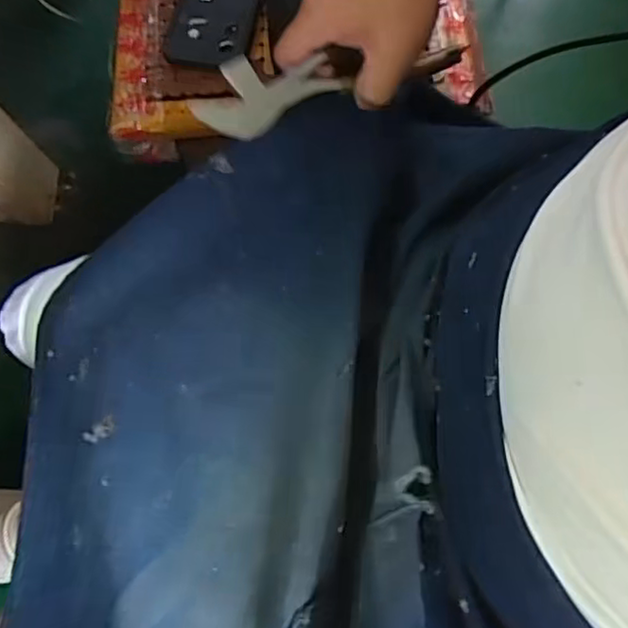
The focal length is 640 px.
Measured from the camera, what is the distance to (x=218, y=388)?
15.94 inches

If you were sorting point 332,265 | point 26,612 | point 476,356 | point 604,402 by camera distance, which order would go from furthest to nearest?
point 26,612
point 332,265
point 476,356
point 604,402

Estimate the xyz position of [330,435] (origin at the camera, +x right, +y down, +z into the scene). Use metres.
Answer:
(0.011, 0.069, 0.383)

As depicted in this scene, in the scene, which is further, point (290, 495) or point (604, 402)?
point (290, 495)

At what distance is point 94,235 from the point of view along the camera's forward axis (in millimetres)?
1129

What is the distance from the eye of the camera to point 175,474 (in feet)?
1.316

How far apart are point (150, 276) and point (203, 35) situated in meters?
0.303

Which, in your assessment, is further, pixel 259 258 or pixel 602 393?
pixel 259 258

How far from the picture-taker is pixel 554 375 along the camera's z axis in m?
0.251

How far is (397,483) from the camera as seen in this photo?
13.55 inches

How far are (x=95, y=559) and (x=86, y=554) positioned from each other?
15 millimetres

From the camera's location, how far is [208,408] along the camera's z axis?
0.404m

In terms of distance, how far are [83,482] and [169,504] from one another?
0.217ft

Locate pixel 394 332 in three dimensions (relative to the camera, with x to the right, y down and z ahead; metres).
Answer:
(0.050, 0.010, 0.395)

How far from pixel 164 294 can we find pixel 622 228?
0.284 metres

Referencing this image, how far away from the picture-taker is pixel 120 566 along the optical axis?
0.397 meters

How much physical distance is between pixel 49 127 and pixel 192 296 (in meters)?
0.843

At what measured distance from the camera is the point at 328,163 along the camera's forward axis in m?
0.439

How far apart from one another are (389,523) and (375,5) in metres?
0.296

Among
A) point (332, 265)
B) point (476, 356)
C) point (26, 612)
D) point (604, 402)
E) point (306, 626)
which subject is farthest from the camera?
point (26, 612)

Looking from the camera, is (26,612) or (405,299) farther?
(26,612)

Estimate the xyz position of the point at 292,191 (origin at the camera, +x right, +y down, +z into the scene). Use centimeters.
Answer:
(-1.4, -8.3, 42.8)

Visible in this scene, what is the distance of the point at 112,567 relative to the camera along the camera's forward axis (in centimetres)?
39.9
